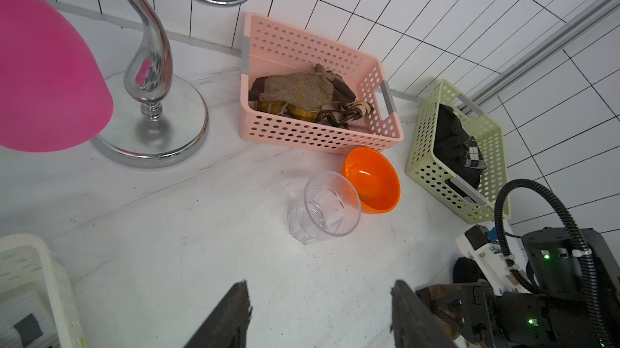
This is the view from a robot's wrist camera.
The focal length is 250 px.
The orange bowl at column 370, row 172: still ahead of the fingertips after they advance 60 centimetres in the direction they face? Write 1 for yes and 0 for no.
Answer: 0
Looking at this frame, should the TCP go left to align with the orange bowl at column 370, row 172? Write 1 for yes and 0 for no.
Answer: 0
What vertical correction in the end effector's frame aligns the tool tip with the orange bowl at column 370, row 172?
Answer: 15.7 centimetres down
